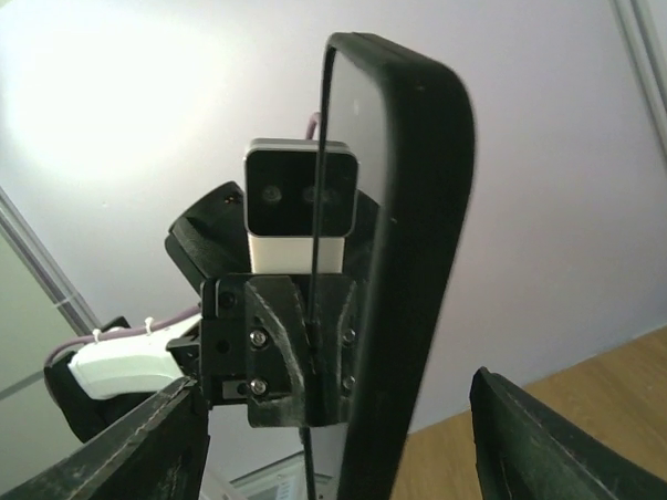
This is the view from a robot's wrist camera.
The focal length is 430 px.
1. How far off is pixel x=641, y=271 from whoever took this picture (cm)? Round it.
73 cm
2. How far off is pixel x=627, y=335 from whoever took this picture (cm)? Round it.
76 cm
3. How far off is pixel x=352, y=6 from whoever took this picture (cm)? Round it.
63 cm
4. How far off is pixel x=16, y=56 from whoever took this picture (cm)? Round it.
68 cm
5. How far off is pixel x=136, y=429 from whoever took this picture (cm)? Round it.
7 cm
6. How far off is pixel x=649, y=238 from whoever took this picture (cm)? Round it.
71 cm
7. From this vantage point, how far off is pixel x=210, y=152 (cm)? Round it.
70 cm
8. need distance pixel x=352, y=6 to pixel x=210, y=152
(in cm) Round it.
31 cm
